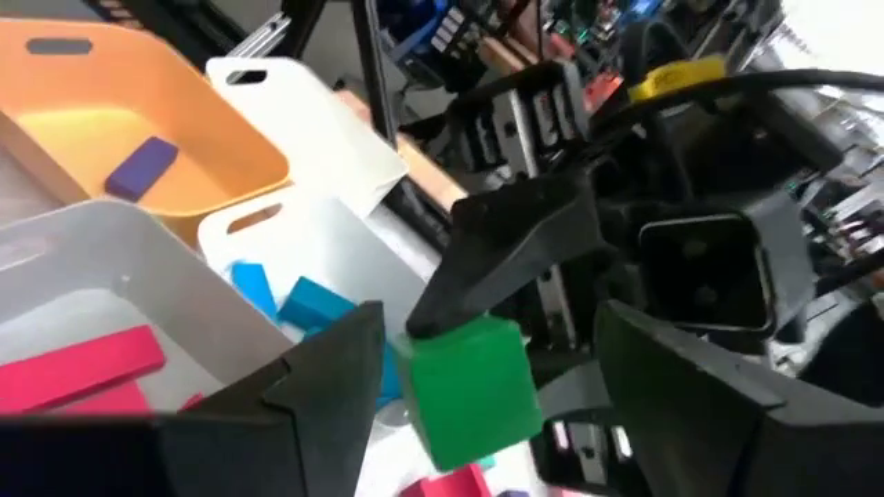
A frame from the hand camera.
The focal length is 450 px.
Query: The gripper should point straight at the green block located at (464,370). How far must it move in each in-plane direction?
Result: 0.5cm to the left / 1.0cm down
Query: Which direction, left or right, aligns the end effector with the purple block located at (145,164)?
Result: left
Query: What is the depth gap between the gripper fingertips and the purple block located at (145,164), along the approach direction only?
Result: about 28.7cm
